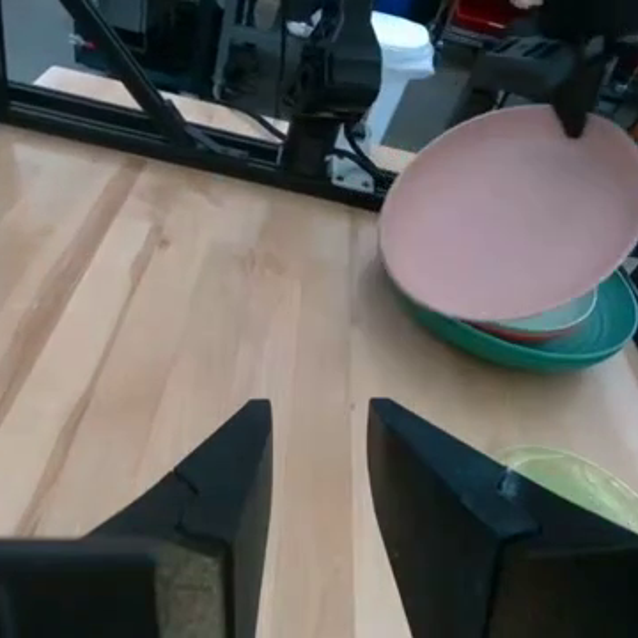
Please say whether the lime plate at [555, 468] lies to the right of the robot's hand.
yes
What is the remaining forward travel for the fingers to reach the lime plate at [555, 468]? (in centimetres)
27.3 centimetres
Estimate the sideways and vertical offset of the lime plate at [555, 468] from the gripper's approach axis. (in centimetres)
right: 21.4 centimetres and down: 20.1 centimetres
